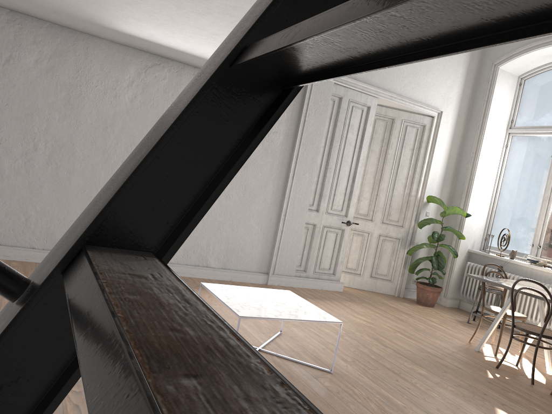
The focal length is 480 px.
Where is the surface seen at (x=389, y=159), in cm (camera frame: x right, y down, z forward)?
(173, -78, 728)

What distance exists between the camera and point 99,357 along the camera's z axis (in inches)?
9.2

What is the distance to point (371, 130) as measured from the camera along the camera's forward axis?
6810 mm

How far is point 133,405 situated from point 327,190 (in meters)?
6.49

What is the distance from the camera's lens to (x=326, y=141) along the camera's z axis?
6.52m

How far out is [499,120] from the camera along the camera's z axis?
7.39 m

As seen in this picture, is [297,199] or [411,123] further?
[411,123]

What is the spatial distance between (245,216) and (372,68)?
5744 mm

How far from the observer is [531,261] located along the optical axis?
658 cm

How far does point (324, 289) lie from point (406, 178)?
7.10ft

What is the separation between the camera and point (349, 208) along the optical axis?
6.82 m

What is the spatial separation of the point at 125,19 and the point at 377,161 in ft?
14.2

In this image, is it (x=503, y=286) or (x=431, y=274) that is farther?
(x=431, y=274)

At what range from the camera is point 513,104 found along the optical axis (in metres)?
7.45

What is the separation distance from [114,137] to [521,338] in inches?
195

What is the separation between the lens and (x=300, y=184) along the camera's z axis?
6387mm

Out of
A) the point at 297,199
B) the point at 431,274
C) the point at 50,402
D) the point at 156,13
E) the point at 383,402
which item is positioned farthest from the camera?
the point at 431,274

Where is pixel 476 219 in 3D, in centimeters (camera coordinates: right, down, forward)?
(312, 13, 745)

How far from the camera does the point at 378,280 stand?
7.38 metres

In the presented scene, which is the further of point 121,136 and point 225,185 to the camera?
point 121,136

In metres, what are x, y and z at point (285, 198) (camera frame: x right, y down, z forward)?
(0.13, -0.17, 6.29)

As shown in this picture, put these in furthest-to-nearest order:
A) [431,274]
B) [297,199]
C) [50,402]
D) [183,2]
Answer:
1. [431,274]
2. [297,199]
3. [183,2]
4. [50,402]

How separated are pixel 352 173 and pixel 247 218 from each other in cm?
171
